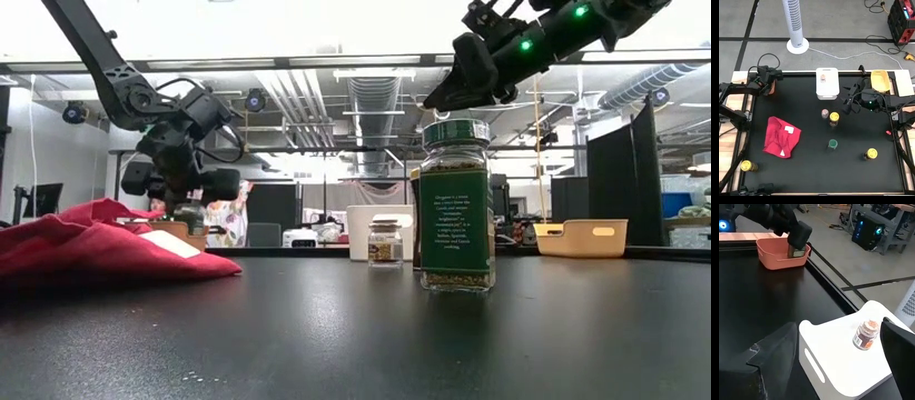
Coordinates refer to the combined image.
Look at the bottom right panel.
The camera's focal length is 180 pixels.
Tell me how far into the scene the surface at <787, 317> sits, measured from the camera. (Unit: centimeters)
I'd estimate 40.9 centimeters.

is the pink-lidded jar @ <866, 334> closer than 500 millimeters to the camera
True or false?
true

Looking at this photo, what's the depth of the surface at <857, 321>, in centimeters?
Somewhere near 36.9 centimeters.

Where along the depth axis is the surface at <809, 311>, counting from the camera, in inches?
Close to 17.2 inches.

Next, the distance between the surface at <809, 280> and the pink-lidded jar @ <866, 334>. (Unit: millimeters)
Best guess: 265 millimeters.

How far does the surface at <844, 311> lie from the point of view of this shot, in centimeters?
Approximately 46.2 centimeters.

